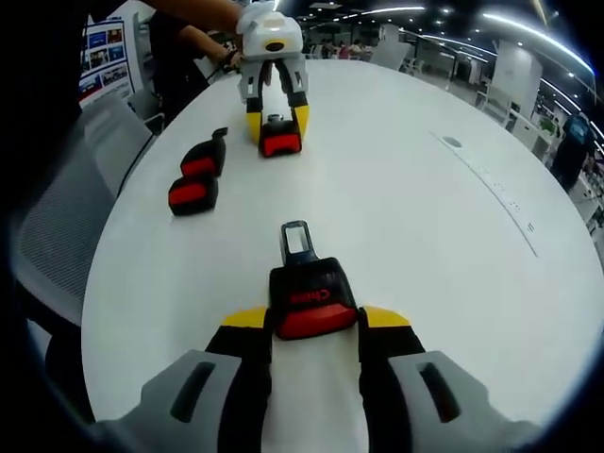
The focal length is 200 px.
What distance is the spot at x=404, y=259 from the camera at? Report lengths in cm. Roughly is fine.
Approximately 15 cm
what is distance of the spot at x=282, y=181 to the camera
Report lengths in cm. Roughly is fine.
Approximately 22 cm
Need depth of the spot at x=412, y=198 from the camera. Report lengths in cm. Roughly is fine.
Approximately 19 cm
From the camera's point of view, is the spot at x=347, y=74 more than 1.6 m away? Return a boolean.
False
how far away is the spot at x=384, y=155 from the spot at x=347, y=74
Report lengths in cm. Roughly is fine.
Approximately 73 cm
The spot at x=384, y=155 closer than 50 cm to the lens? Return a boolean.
True
